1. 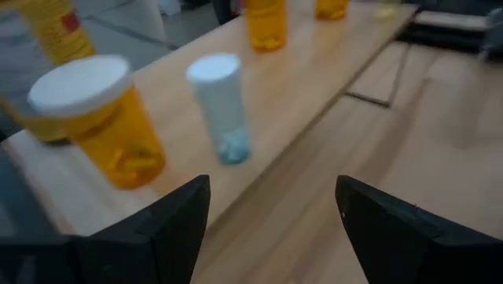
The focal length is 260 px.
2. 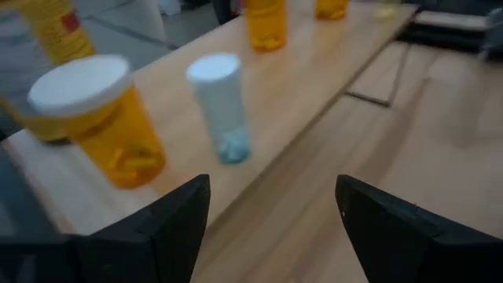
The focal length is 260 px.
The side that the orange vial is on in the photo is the left.
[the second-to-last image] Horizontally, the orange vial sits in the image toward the left.
